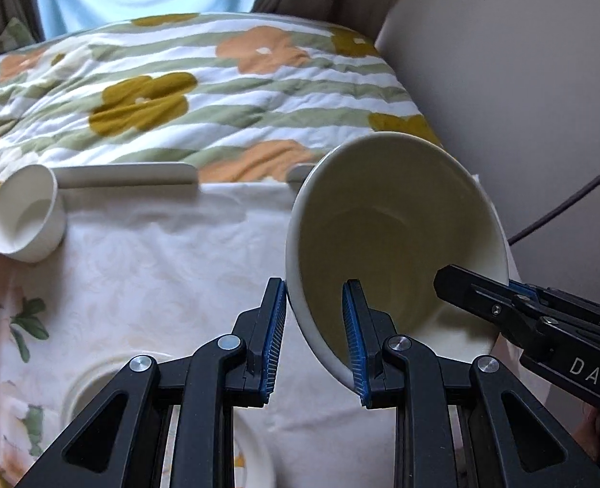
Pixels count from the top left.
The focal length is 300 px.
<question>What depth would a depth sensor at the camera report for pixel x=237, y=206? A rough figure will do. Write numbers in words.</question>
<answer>Thirty-two centimetres.</answer>
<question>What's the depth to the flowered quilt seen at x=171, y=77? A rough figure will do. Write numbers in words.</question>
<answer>Sixty-four centimetres.</answer>
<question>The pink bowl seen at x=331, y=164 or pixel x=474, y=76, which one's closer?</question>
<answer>Not in this picture.</answer>
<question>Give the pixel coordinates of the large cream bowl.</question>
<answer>x=392, y=216</answer>
